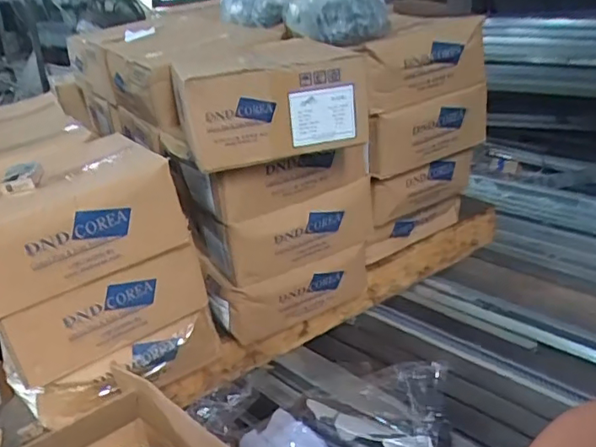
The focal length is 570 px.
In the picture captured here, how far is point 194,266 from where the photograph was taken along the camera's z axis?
0.93 meters

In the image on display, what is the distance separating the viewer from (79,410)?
2.897 feet

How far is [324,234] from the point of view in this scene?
1.05m

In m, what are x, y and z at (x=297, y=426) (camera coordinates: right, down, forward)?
(-0.002, 0.316, 0.897)

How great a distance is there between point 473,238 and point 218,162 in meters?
0.85

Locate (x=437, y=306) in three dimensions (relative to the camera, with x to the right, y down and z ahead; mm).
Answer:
(311, 185, 1296)

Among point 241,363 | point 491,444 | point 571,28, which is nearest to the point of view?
point 491,444

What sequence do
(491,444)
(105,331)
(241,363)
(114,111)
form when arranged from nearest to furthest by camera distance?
(105,331) → (491,444) → (241,363) → (114,111)

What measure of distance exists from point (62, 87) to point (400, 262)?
3.194 ft

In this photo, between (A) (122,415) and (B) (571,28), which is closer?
(A) (122,415)

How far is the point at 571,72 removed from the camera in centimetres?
220.7

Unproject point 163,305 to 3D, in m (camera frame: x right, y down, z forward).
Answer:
(-0.217, 0.132, 0.913)

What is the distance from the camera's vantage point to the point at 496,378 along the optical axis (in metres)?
1.10

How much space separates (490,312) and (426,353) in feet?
0.64

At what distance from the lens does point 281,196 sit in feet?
3.17

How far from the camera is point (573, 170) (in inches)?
78.51

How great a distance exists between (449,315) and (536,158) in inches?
46.69

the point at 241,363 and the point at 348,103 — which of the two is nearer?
the point at 348,103

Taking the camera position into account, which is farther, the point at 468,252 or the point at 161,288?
the point at 468,252

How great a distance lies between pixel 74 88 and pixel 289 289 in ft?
2.73

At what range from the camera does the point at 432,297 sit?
4.373 ft

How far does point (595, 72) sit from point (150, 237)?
187.2 centimetres

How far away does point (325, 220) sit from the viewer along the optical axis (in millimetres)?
1037
